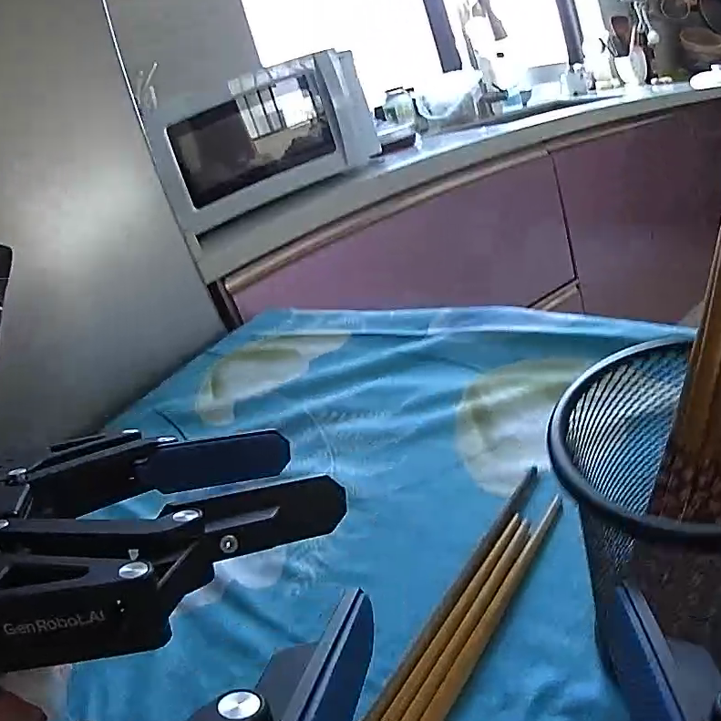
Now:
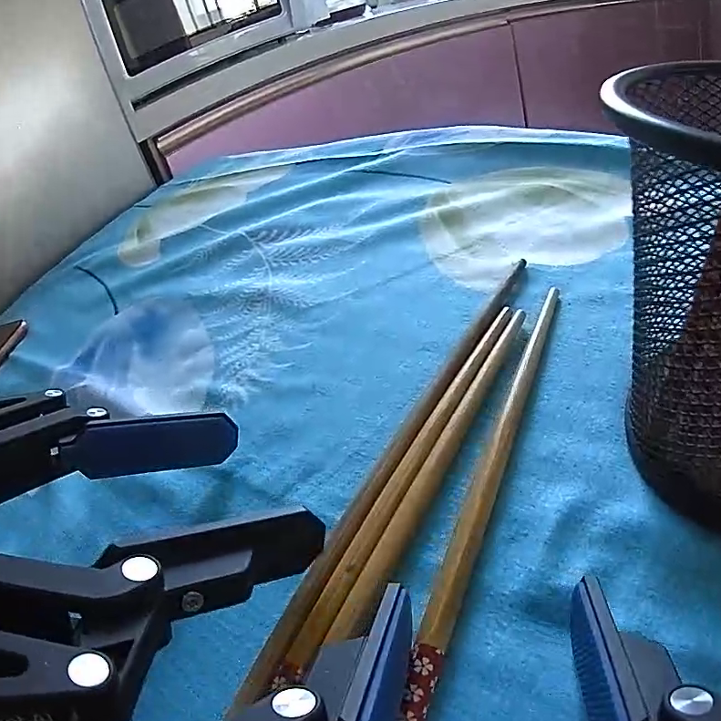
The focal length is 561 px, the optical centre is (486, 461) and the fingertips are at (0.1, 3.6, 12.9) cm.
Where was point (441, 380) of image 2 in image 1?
[462, 579]
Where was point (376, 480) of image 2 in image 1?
[411, 658]
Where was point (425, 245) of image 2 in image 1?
[457, 444]
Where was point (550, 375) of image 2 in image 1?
[545, 576]
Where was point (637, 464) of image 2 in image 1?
[599, 652]
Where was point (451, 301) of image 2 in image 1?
[475, 504]
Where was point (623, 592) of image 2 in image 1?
out of view
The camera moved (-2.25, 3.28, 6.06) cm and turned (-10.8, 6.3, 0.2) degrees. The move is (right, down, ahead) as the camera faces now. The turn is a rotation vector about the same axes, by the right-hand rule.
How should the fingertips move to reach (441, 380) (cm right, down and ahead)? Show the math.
Match in image 1: (462, 579)
Lens distortion: small
With the camera's turn undone = (462, 579) rotated by (10.8, -6.3, -0.2) degrees = (401, 472)
Shift in y = 472 - 380 = 92 px
Pixels from centre = 472 - 461 = 11 px
Depth = (focal length * move down - pixels from centre * move ahead) / shift = (561 * 3.28 - 11 * 6.06) / 92 = (1840.08 - 66.66) / 92 = 1773.42 / 92 = 19.3 cm
Right of the camera = (x - centre x) * depth / focal length = (441 - 486) * 19.3 / 561 = -1.5 cm
Down from the camera = (y - centre y) * depth / focal length = (380 - 461) * 19.3 / 561 = -2.8 cm
From the fingertips = (right, down, depth) - fingertips = (-1.5, -2.8, 19.3) - (0.1, 3.6, 12.9) = (-1.6, -6.4, 6.4) cm
Between the fingers? no
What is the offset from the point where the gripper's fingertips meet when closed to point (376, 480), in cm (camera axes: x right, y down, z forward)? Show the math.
Match in image 1: (411, 658)
Lens distortion: too large to triangulate
Depth: about 16.0 cm
Right of the camera = (x - centre x) * depth / focal length = (376 - 486) * 16.0 / 561 = -3.1 cm
Down from the camera = (y - centre y) * depth / focal length = (480 - 461) * 16.0 / 561 = 0.5 cm
From the fingertips = (right, down, depth) - fingertips = (-3.1, 0.5, 16.0) - (0.1, 3.6, 12.9) = (-3.2, -3.1, 3.1) cm
Between the fingers? no
